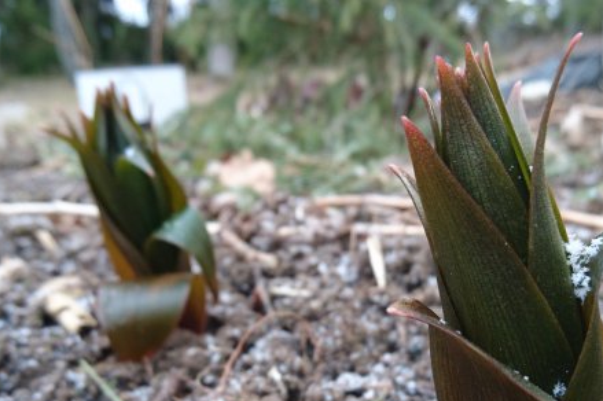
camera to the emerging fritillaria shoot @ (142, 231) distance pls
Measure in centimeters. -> It's roughly 40.5 cm from the lens.
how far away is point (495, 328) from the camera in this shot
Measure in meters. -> The depth is 0.240 m.
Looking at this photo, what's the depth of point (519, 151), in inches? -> I'd say 9.4 in.
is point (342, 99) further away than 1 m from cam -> no
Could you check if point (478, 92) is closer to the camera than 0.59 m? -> yes
